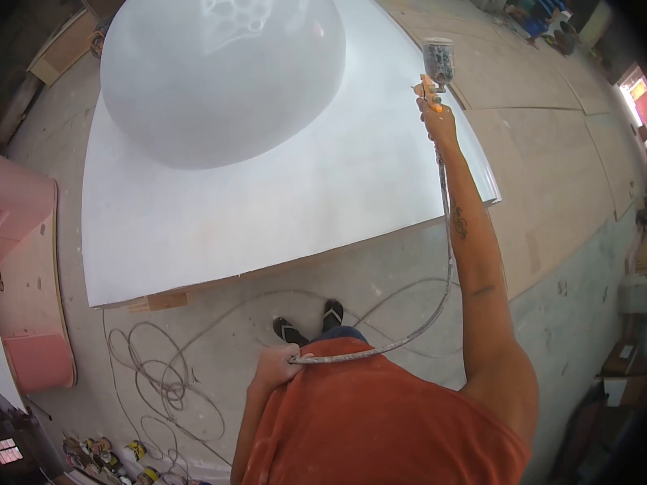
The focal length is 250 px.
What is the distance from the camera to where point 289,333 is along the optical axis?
1379 millimetres

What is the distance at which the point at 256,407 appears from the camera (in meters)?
0.416

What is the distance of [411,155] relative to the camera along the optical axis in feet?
2.190

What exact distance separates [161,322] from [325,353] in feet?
4.602

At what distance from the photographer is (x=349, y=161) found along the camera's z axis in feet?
2.178

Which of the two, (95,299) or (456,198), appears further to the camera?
(95,299)

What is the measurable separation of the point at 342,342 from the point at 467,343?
37.7 centimetres

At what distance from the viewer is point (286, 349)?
0.489 metres

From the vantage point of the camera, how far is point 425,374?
136.3 centimetres

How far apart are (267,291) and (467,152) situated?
1.228 metres

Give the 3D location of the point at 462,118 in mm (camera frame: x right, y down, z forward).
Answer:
(531, -452, 744)

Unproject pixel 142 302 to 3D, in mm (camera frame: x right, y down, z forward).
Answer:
(-638, 224, 702)

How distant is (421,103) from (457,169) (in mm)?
179

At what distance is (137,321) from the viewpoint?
1.391 metres

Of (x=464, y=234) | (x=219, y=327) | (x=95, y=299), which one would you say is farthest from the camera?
(x=219, y=327)

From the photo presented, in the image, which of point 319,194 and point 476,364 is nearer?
point 476,364

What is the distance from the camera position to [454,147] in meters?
0.407

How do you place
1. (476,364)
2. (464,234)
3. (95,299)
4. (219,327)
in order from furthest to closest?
(219,327), (95,299), (464,234), (476,364)

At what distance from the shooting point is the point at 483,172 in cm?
71.4

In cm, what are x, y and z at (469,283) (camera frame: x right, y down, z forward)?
(23.1, 6.6, 34.1)

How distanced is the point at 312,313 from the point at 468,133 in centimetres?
119.3

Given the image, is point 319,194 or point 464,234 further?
point 319,194

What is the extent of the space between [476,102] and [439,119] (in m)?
1.836
